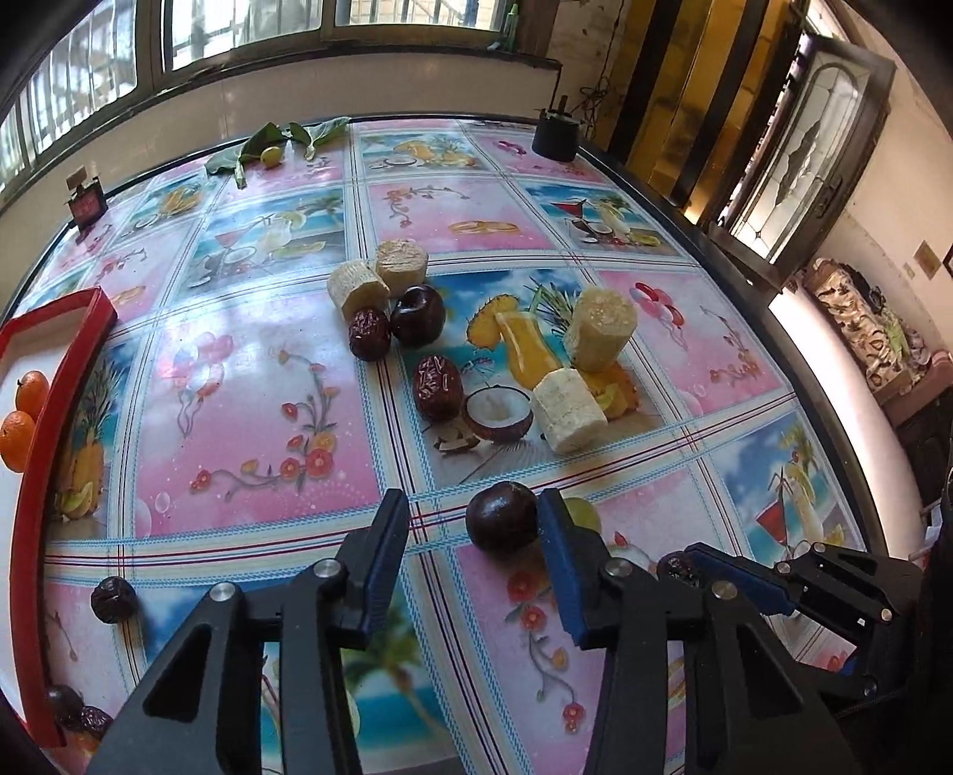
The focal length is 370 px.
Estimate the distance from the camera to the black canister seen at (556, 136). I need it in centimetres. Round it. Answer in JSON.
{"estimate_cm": 33}
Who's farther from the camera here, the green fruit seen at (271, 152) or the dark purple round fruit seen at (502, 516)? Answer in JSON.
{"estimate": "green fruit"}
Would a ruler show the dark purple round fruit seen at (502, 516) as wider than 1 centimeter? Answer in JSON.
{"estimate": true}
